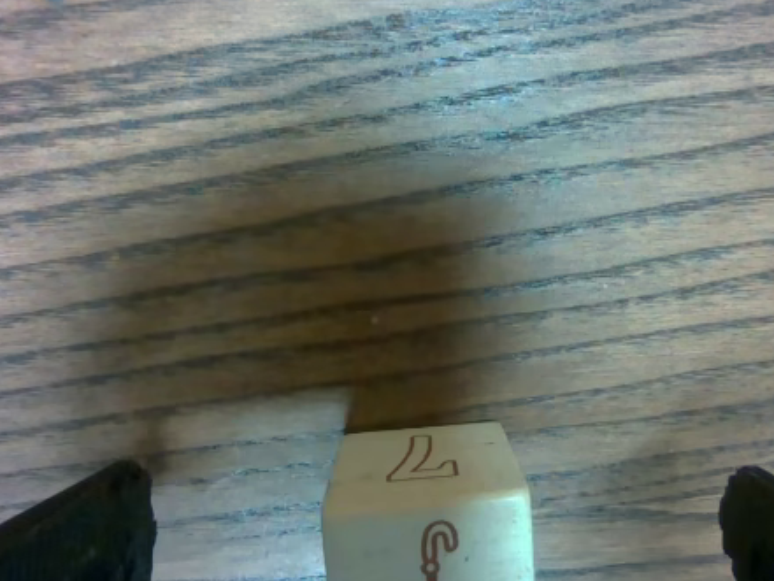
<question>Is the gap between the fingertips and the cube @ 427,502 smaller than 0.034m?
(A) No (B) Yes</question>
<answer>B</answer>
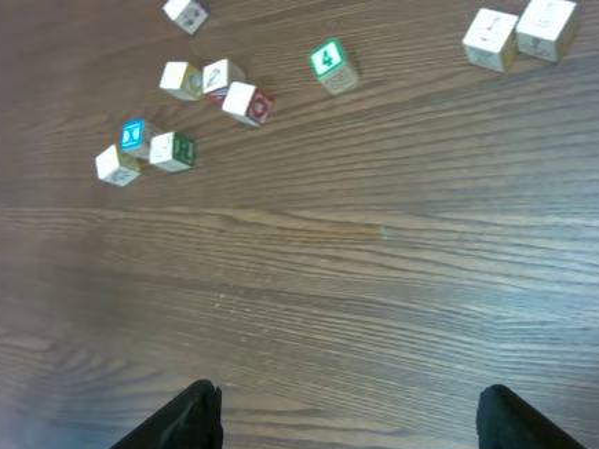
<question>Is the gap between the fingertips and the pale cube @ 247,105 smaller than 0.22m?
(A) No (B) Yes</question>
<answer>A</answer>
